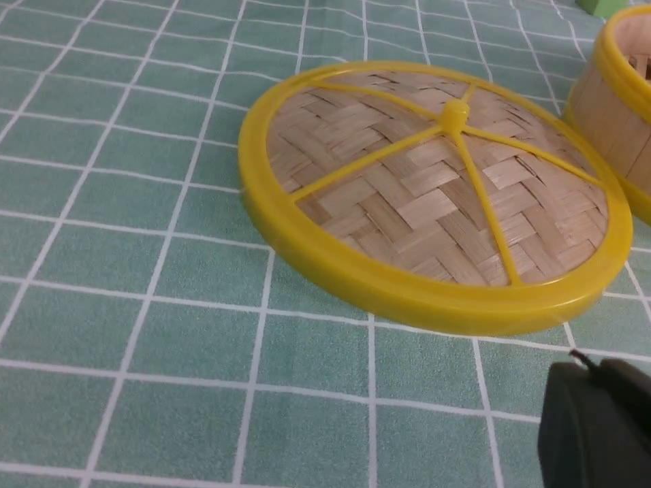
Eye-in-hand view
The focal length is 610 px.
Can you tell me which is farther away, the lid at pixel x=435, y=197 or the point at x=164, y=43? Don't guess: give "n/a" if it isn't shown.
point at x=164, y=43
